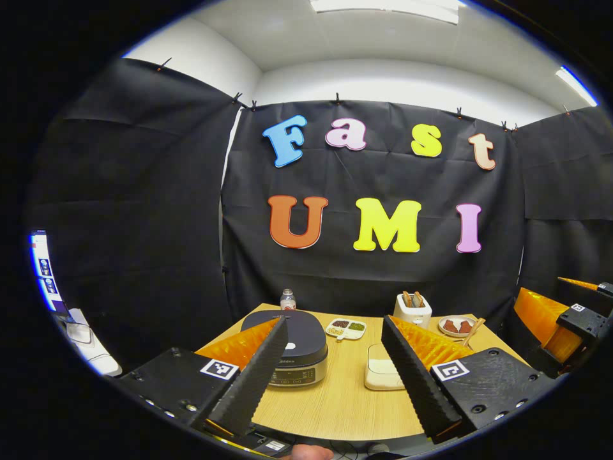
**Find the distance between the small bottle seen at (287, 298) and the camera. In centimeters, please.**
Around 74.8 centimeters.

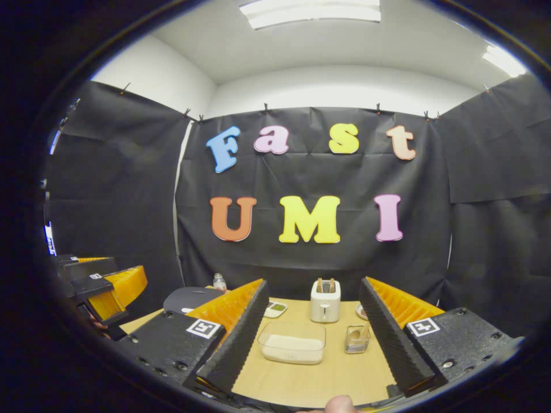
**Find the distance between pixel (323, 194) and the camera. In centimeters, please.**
Around 109.0 centimeters.

